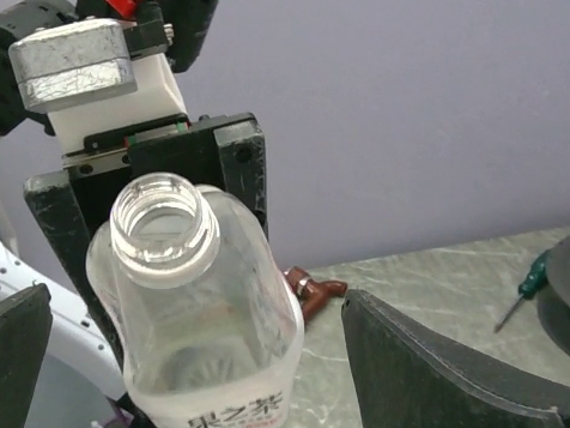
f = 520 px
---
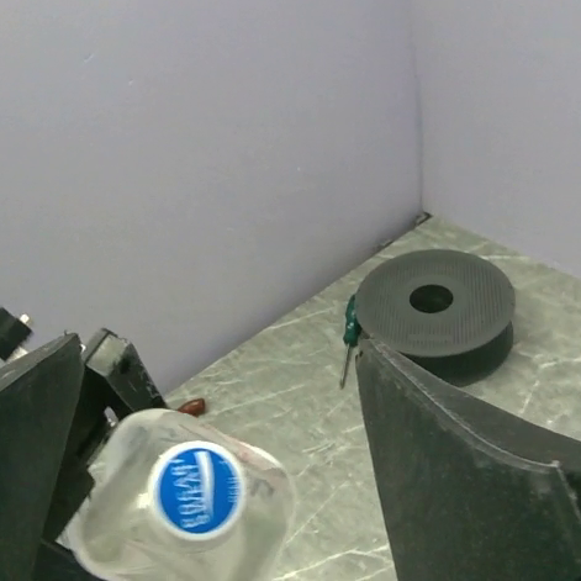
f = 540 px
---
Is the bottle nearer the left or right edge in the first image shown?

Left

